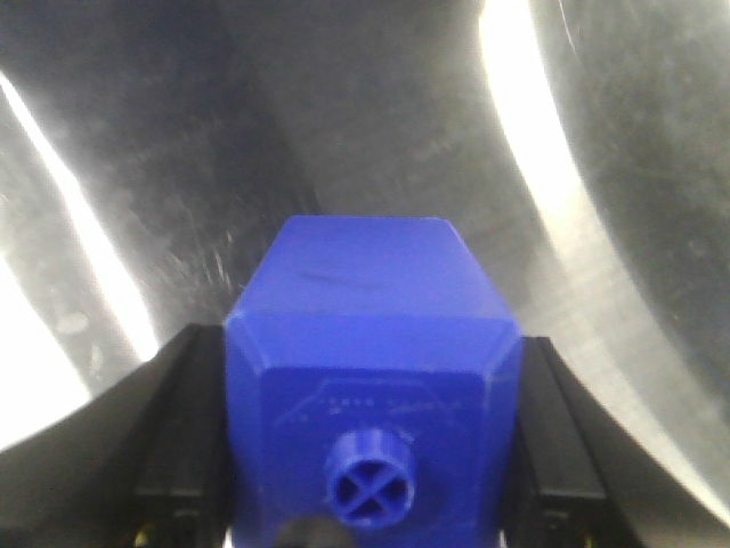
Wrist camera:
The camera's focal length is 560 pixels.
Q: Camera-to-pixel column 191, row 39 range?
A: 312 mm or so.
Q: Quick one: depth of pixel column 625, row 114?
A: 314 mm, roughly.
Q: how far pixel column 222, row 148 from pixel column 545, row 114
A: That's roughly 176 mm.
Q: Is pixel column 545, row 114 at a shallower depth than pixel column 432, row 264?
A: no
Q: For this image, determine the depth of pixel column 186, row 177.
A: Looks like 290 mm.
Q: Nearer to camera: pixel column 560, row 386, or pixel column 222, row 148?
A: Pretty sure it's pixel column 560, row 386.
